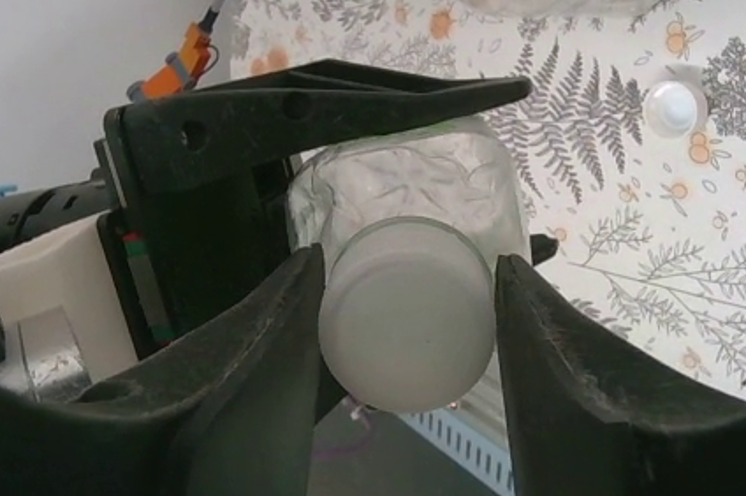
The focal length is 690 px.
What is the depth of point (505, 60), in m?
0.46
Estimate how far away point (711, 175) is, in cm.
36.2
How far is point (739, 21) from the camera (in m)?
0.34
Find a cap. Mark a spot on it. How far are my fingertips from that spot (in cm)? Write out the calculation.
Where the fingertips would meet: pixel (410, 264), depth: about 14.9 cm
Cap: pixel (405, 331), depth: about 13.1 cm
Ahead = object depth - fingertip depth = 13.1 - 14.9 = -1.8 cm
Right of the fingertips: about -0.1 cm
Down from the fingertips: about 1.1 cm
Total distance = sqrt(ahead^2 + right^2 + down^2) = sqrt((-1.8)^2 + (-0.1)^2 + 1.1^2) = 2.1 cm
